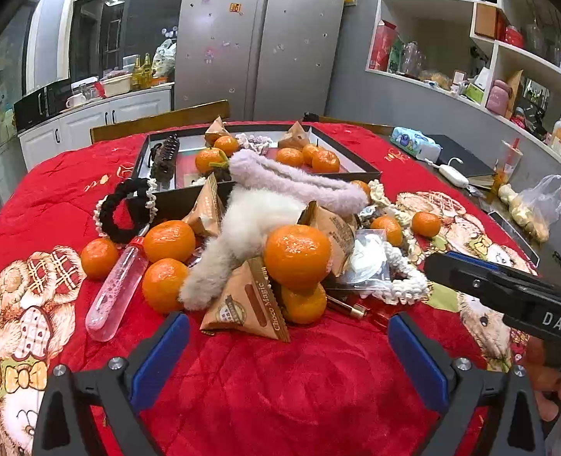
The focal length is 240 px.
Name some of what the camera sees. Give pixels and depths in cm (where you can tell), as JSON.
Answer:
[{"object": "black scrunchie", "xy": [123, 210]}, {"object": "clear tube", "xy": [116, 288]}, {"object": "dark tray", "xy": [350, 153], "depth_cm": 35.8}]

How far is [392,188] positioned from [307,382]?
0.331m

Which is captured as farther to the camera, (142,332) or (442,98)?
(442,98)

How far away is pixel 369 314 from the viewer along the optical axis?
0.169m

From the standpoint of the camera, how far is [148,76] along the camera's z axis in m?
1.206

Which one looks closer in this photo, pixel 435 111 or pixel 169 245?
pixel 169 245

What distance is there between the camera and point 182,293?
134 mm

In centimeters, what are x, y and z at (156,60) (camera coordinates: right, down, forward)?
(-88.8, -120.8, 119.7)

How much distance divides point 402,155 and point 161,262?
56.5 centimetres

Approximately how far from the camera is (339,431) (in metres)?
0.096

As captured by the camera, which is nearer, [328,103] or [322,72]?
[322,72]

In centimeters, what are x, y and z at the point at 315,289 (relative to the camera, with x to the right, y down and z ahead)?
(2.3, 4.0, 15.0)

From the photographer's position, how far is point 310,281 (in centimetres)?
13.6

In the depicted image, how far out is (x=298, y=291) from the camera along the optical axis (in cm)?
14.5

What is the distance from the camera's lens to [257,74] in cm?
108.7

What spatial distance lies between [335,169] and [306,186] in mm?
142

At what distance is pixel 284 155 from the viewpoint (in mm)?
316

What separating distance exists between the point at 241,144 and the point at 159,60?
1.582 m
